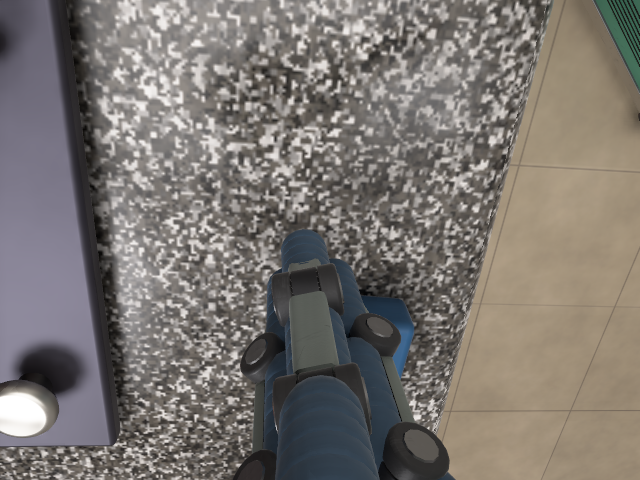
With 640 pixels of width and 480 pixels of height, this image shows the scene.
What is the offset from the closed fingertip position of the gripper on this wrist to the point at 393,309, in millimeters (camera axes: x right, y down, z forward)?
(35, 15, 46)

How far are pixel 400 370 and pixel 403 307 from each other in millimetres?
27

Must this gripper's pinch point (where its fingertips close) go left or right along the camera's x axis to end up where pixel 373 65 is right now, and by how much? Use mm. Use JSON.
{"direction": "right", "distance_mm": 23}

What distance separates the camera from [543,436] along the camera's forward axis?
167.3 cm

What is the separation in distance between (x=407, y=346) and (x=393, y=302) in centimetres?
2.0

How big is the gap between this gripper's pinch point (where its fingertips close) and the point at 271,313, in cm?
1.9

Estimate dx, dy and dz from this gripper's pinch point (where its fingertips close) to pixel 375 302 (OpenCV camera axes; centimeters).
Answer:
(2.8, 1.2, 4.9)

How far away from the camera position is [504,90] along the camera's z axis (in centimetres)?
19.3

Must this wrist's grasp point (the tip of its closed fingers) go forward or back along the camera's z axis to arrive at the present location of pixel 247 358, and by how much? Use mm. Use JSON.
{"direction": "back", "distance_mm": 26}

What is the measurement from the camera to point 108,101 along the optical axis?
183mm

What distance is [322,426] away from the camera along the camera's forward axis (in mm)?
80

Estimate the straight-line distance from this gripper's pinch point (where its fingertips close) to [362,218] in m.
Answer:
0.050

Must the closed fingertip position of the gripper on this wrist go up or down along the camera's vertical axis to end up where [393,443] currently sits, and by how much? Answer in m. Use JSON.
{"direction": "down", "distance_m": 0.029}

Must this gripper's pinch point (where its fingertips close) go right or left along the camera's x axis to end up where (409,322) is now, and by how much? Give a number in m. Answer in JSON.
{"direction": "right", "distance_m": 0.041}

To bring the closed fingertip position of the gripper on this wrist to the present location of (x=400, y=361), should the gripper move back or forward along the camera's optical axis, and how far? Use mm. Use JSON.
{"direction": "forward", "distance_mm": 45}

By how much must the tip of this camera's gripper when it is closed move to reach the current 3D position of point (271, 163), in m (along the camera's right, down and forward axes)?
(-0.015, -0.045, 0.023)

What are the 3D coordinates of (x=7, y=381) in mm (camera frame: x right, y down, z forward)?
(-125, 56, 204)

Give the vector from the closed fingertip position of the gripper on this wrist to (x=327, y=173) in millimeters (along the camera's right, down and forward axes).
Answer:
(6, -42, 27)

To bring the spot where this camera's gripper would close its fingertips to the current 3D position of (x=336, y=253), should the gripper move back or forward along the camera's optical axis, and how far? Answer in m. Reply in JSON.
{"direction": "forward", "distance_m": 0.045}
